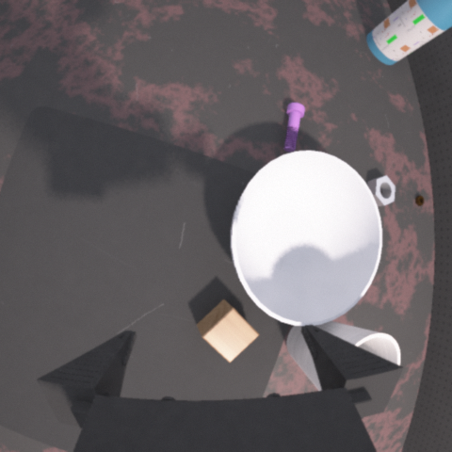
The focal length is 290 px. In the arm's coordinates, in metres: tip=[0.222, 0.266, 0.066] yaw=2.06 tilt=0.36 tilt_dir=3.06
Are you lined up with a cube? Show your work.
Cube: pixel (226, 330)
Where the gripper would land: (189, 288)
Offset right in the image ≈ 0.026 m
Offset up in the image ≈ -0.033 m
Image right, in the arm's axes = (cos(yaw), sin(yaw)) = (cos(2.06), sin(2.06)) = (-0.470, 0.883)
Image up, in the arm's axes = (-sin(yaw), cos(yaw)) = (-0.883, -0.470)
Move = offset right × image right + offset up × image up = 0.026 × (-0.470, 0.883) + (-0.033) × (-0.883, -0.470) = (0.017, 0.038) m
Target = tip + move = (0.222, 0.266) + (0.017, 0.038) = (0.239, 0.304) m
Distance to move = √(0.017² + 0.038²) = 0.042 m
Lined up (within 0.02 m)? 0.042 ≥ 0.02, so no
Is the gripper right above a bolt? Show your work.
Bolt: pixel (293, 125)
Where the gripper would land: (189, 288)
Offset right in the image ≈ 0.110 m
Offset up in the image ≈ 0.160 m
Image right, in the arm's axes = (cos(yaw), sin(yaw)) = (cos(2.06), sin(2.06)) = (-0.470, 0.883)
Image up, in the arm's axes = (-sin(yaw), cos(yaw)) = (-0.883, -0.470)
Move = offset right × image right + offset up × image up = 0.110 × (-0.470, 0.883) + 0.160 × (-0.883, -0.470) = (-0.193, 0.022) m
Target = tip + move = (0.222, 0.266) + (-0.193, 0.022) = (0.029, 0.288) m
Distance to move = √((-0.193)² + 0.022²) = 0.194 m
Lined up (within 0.02 m)? 0.194 ≥ 0.02, so no
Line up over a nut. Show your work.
Nut: pixel (385, 189)
Where the gripper would land: (189, 288)
Offset right in the image ≈ 0.240 m
Offset up in the image ≈ 0.097 m
Image right, in the arm's axes = (cos(yaw), sin(yaw)) = (cos(2.06), sin(2.06)) = (-0.470, 0.883)
Image up, in the arm's axes = (-sin(yaw), cos(yaw)) = (-0.883, -0.470)
Move = offset right × image right + offset up × image up = 0.240 × (-0.470, 0.883) + 0.097 × (-0.883, -0.470) = (-0.198, 0.166) m
Target = tip + move = (0.222, 0.266) + (-0.198, 0.166) = (0.024, 0.432) m
Distance to move = √((-0.198)² + 0.166²) = 0.258 m
Lined up before the move (within 0.02 m)? 0.258 ≥ 0.02, so no
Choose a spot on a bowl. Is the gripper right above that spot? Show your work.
Bowl: pixel (306, 238)
Where the gripper would land: (189, 288)
Offset right in the image ≈ 0.122 m
Offset up in the image ≈ 0.043 m
Image right, in the arm's axes = (cos(yaw), sin(yaw)) = (cos(2.06), sin(2.06)) = (-0.470, 0.883)
Image up, in the arm's axes = (-sin(yaw), cos(yaw)) = (-0.883, -0.470)
Move = offset right × image right + offset up × image up = 0.122 × (-0.470, 0.883) + 0.043 × (-0.883, -0.470) = (-0.095, 0.088) m
Target = tip + move = (0.222, 0.266) + (-0.095, 0.088) = (0.127, 0.354) m
Distance to move = √((-0.095)² + 0.088²) = 0.129 m
Lined up (within 0.02 m)? 0.129 ≥ 0.02, so no
